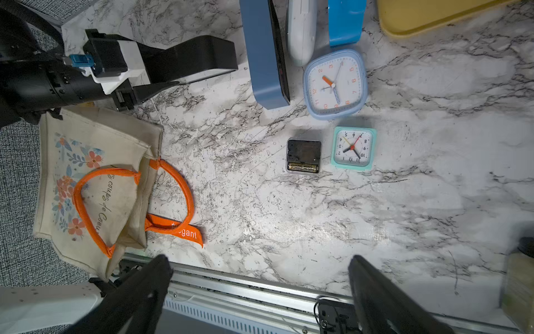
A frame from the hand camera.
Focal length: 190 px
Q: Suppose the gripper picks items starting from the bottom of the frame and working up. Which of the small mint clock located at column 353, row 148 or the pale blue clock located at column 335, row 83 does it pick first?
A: the small mint clock
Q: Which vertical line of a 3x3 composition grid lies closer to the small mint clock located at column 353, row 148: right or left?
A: right
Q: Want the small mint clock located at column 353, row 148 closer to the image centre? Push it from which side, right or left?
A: right
